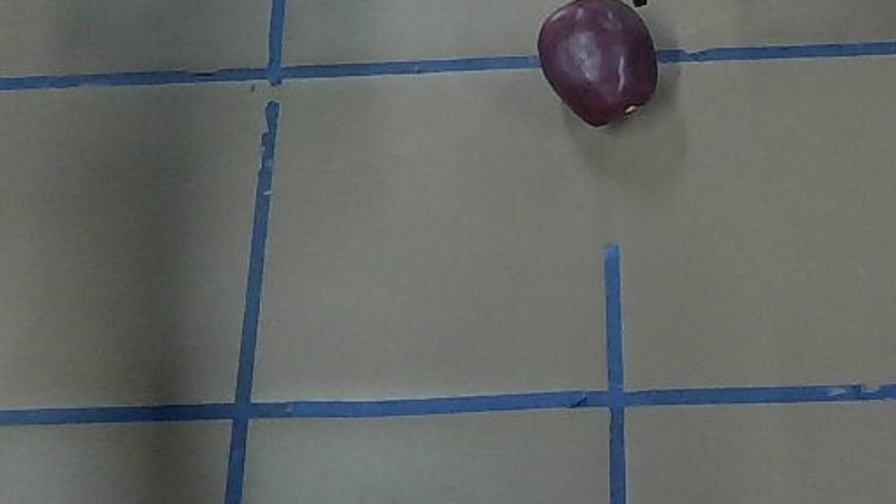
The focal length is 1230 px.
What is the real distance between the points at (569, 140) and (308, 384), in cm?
23.7
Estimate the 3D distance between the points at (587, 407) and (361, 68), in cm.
29.4
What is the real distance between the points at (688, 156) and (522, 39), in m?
0.148
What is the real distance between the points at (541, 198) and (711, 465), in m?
0.205
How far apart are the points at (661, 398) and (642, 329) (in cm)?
4.7
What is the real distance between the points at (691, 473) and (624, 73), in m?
0.255
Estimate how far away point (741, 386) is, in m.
0.783
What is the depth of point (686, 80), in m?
0.871
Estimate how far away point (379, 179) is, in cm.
85.9
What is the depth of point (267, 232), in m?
0.846
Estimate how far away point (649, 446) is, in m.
0.772
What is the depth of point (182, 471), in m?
0.780
